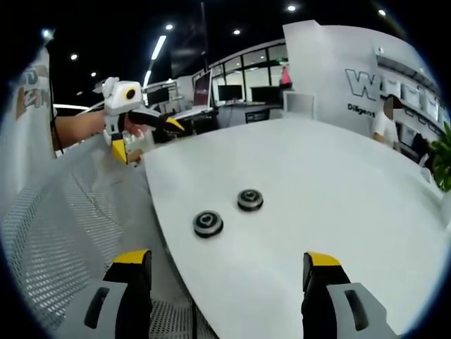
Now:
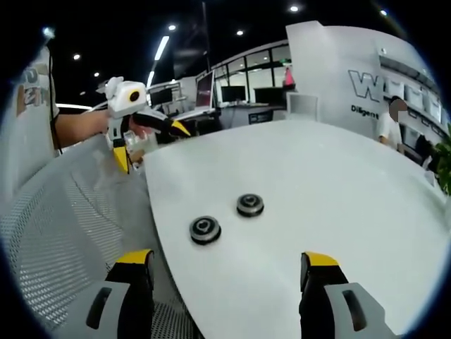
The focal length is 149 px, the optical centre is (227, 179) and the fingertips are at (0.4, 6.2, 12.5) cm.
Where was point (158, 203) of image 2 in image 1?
[160, 200]
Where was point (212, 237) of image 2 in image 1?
[215, 231]
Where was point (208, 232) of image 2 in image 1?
[211, 225]
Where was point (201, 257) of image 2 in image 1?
[205, 250]
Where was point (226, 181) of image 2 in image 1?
[226, 178]
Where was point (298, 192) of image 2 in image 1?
[295, 188]
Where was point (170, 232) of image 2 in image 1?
[174, 225]
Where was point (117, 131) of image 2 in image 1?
[114, 126]
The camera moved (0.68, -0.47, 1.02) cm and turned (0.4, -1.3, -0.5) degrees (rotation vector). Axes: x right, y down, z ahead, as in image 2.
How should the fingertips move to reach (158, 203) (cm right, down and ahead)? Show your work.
Match in image 1: (160, 200)
Lens distortion: small
Without the rotation = (160, 200) rotated by (-0.4, 1.3, 0.5) degrees = (164, 200)
Disparity in x = 164 - 158 = 6 px, too small to triangulate
Depth by eye ≈ 27.5 cm
Right of the camera ≈ -13.7 cm
Down from the camera ≈ 4.8 cm
From the fingertips = (right, down, depth) - fingertips = (-13.7, 4.8, 27.5) - (0.4, 6.2, 12.5) = (-14.1, -1.4, 15.0) cm
Between the fingers? no
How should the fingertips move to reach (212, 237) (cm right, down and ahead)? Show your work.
Match in image 1: (215, 231)
Lens distortion: small
Without the rotation = (215, 231) rotated by (-0.4, 1.3, 0.5) degrees = (218, 232)
Disparity in x = 218 - 212 = 6 px, too small to triangulate
Depth by eye ≈ 18.4 cm
Right of the camera ≈ -1.9 cm
Down from the camera ≈ 7.6 cm
From the fingertips = (right, down, depth) - fingertips = (-1.9, 7.6, 18.4) - (0.4, 6.2, 12.5) = (-2.3, 1.4, 5.9) cm
Between the fingers? no
